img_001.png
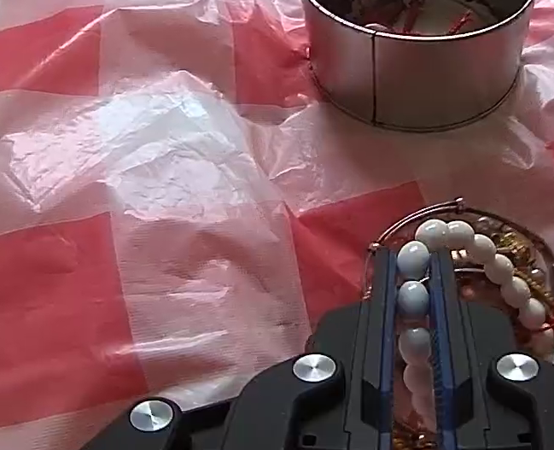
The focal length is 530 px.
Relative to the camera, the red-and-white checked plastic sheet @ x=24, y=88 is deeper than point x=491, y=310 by 8 centimeters.
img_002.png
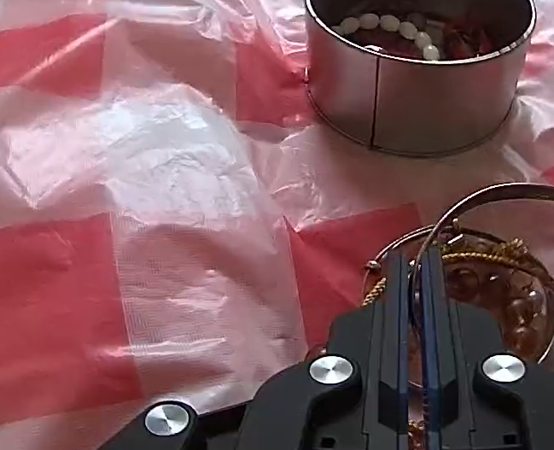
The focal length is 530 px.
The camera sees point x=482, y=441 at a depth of 7 centimeters.
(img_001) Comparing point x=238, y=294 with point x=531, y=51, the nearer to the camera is point x=238, y=294.
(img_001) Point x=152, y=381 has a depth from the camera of 14 centimeters.
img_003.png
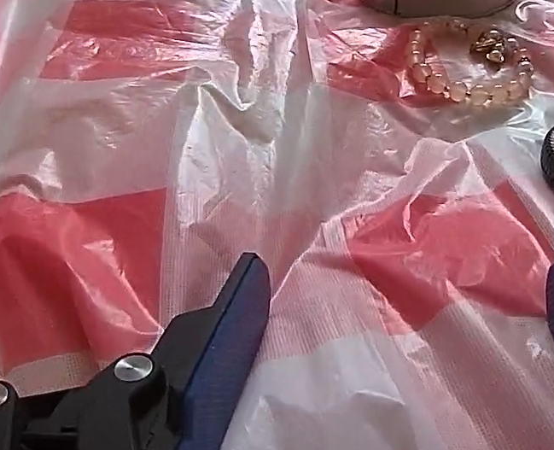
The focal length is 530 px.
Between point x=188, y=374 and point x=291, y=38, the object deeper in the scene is point x=291, y=38.
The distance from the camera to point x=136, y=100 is 18 centimeters.
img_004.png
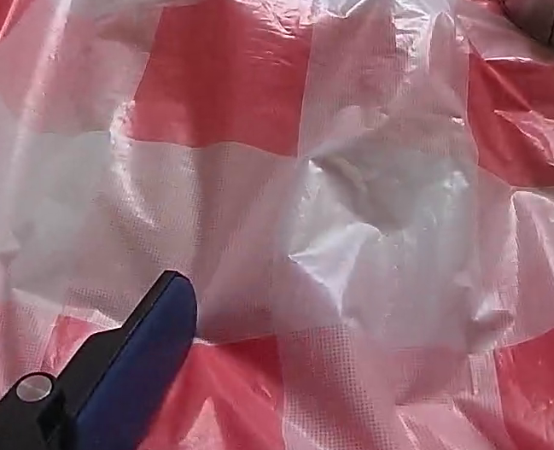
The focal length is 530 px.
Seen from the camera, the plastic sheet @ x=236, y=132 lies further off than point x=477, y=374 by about 3 centimeters.
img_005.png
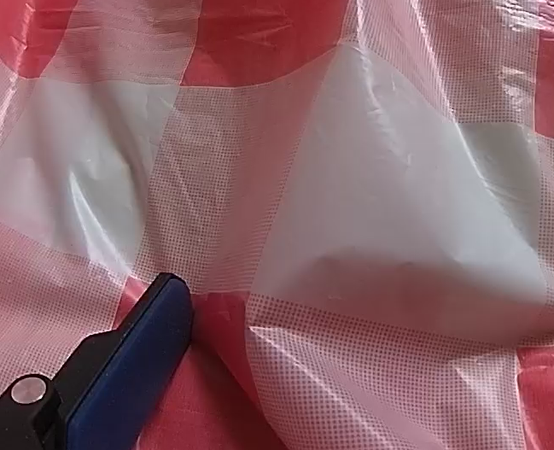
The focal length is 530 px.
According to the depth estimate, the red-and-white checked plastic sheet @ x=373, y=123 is 11 centimeters from the camera.
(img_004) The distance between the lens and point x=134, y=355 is 9 centimeters.
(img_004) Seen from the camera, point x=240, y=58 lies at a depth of 15 centimeters.
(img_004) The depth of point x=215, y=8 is 16 centimeters.
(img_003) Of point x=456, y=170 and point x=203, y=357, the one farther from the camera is point x=456, y=170.
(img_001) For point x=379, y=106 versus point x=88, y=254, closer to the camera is point x=88, y=254.
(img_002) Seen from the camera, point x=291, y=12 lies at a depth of 25 centimeters.
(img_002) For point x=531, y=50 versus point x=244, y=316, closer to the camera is point x=244, y=316.
